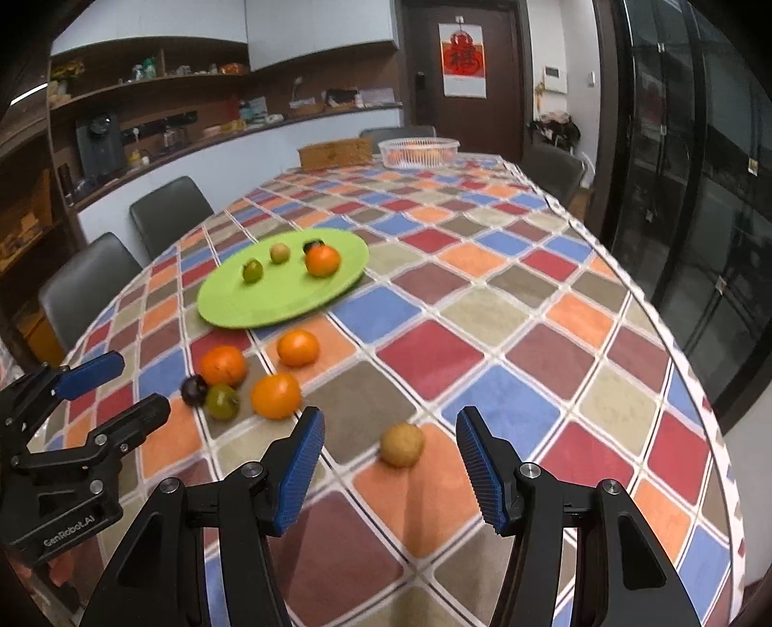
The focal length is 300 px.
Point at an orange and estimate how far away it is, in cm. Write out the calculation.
Position in the image: (296, 347)
Endpoints: (278, 354), (318, 341)
Span in the image = √((318 − 278)² + (354 − 341)²) = 42 px
Real span ≈ 3.4 cm
Depth = focal length × real span / span in the image = 300 × 3.4 / 42 = 24.3 cm
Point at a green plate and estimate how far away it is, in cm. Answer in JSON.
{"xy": [285, 293], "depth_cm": 32.1}
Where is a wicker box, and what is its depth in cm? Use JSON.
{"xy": [338, 153], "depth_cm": 88.3}
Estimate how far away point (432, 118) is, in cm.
189.1
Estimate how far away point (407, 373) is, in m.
0.228
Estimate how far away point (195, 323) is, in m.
0.304
